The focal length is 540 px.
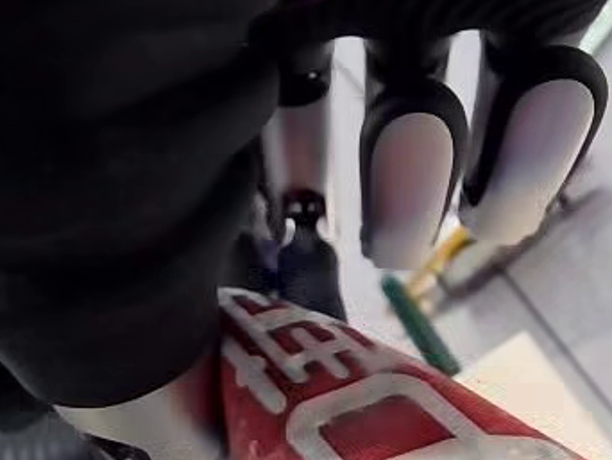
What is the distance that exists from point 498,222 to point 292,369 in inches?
2.35

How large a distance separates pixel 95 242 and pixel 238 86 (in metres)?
0.023

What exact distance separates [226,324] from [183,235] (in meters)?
0.034

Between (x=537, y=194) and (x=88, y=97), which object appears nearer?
(x=88, y=97)

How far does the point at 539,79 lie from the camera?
8.9 cm

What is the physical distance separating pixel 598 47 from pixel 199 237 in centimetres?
57.4

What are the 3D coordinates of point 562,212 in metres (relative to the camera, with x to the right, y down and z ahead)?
(0.287, -0.019, 0.593)

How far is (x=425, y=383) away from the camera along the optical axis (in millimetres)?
74

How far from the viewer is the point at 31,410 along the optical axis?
0.557 feet

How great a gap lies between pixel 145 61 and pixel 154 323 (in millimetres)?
34

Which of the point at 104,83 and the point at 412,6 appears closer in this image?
the point at 104,83

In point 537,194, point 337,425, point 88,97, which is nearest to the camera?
point 88,97

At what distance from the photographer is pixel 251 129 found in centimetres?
6.6

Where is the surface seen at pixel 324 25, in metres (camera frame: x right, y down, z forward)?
(0.003, -0.028, 0.079)

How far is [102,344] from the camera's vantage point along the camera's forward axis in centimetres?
7.0

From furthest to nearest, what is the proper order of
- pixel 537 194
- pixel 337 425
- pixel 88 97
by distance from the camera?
pixel 537 194, pixel 337 425, pixel 88 97

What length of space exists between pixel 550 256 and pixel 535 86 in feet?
2.026

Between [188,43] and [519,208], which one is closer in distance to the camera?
[188,43]

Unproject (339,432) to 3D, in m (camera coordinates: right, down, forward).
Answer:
(0.004, 0.027, 0.070)

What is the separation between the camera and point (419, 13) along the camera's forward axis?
0.078 m

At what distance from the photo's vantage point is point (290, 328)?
0.093 metres

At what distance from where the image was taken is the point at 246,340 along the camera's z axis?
0.297ft

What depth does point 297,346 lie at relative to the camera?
0.284 ft
